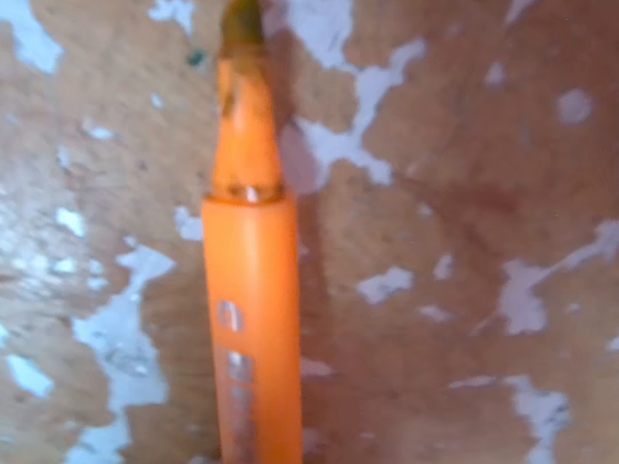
I want the one farther from the camera, point (612, 428) or the orange pen seen at (252, 318).
Probably point (612, 428).
Is point (542, 273) located more distant from the camera compared to point (306, 58)? Write 1 for yes and 0 for no.
1
What's the 3D distance point (233, 260) to the orange pen seen at (252, 318)?
Roughly 0.9 cm in a straight line.
please estimate depth for point (498, 151)
It's about 8.5 cm away.
Give me the range from the camera to point (233, 260).
It's 6.8 cm away.
